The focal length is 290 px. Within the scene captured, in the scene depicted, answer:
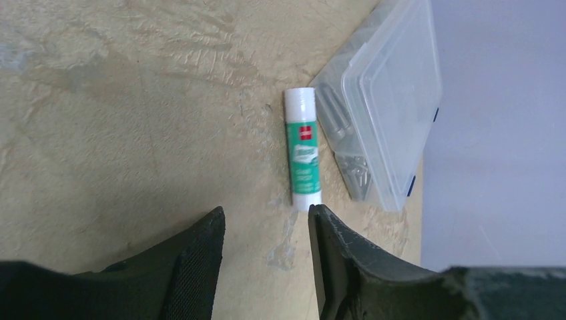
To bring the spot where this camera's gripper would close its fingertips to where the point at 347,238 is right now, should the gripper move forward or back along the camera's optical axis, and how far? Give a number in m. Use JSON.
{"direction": "back", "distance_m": 0.051}

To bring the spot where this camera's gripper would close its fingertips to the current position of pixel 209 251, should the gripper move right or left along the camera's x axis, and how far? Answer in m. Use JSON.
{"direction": "left", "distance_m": 0.021}

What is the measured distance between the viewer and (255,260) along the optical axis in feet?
0.58

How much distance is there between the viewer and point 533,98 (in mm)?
406

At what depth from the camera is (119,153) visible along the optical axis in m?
0.12

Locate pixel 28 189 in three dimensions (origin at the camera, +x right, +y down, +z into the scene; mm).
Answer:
(-86, 9, 94)

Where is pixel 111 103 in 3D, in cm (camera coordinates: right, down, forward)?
(-7.0, -2.3, 11.2)

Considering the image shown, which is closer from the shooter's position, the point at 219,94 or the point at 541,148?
the point at 219,94

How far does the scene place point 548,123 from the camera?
39.7 centimetres

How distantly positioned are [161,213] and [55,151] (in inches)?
1.86

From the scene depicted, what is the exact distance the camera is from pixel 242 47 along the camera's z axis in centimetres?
16.3

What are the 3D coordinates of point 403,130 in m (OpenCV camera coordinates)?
(0.104, -0.029, 0.256)

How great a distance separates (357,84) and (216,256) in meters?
0.14

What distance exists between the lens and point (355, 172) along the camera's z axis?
242 millimetres

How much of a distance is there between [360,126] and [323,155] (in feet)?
0.14

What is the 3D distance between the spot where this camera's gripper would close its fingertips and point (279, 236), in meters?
0.05

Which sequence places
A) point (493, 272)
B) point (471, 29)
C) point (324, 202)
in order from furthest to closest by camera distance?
point (471, 29) → point (324, 202) → point (493, 272)

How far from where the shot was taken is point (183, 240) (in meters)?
0.09

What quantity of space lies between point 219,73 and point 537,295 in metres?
0.15

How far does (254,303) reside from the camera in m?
0.18

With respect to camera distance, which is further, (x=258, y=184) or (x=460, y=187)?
(x=460, y=187)

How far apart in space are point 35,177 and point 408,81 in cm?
27.1

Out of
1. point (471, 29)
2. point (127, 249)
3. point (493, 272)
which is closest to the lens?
point (493, 272)

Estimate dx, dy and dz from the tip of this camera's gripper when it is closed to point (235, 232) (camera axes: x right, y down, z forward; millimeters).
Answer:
(-22, 16, 16)

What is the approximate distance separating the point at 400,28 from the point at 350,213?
17.3 cm

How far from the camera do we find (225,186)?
0.518 feet

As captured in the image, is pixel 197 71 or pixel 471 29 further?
pixel 471 29
